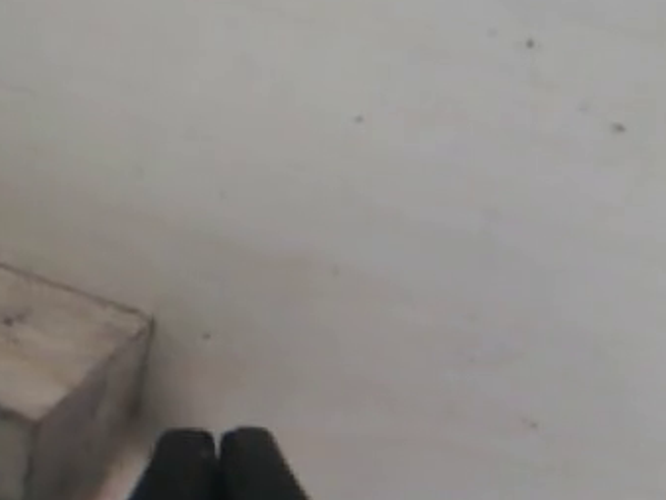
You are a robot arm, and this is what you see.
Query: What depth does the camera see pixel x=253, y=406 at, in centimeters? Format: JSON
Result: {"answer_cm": 14.1}
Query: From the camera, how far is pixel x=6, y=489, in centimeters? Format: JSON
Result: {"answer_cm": 10.3}
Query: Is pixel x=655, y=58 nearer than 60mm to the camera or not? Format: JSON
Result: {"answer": false}
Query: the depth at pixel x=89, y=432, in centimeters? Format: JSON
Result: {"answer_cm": 12.1}
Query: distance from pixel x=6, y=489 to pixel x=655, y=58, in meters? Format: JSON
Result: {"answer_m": 0.091}
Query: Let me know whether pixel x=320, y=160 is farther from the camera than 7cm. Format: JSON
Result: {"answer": true}
